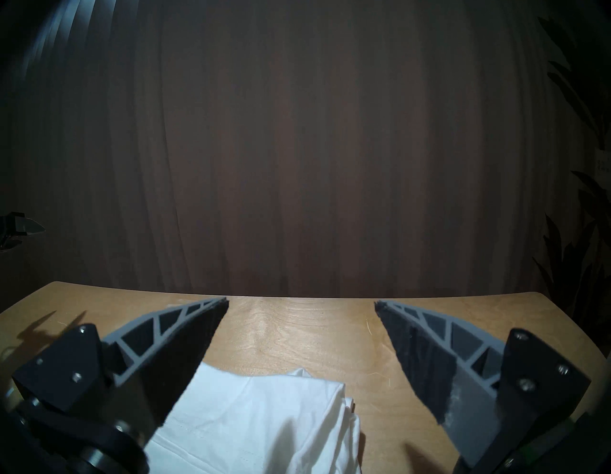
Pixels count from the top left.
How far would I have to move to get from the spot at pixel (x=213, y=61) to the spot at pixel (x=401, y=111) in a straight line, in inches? ~28.3 inches
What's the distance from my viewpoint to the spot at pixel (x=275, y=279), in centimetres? Depth: 101.0 centimetres.
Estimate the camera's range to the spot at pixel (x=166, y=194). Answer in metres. Approximately 0.980 metres.
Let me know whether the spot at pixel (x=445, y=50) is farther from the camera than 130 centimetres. no
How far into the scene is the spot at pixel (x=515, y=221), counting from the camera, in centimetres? I'd say 77.3 centimetres.
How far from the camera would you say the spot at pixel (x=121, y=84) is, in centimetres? The spot at pixel (x=121, y=84) sits about 87.1 centimetres away.
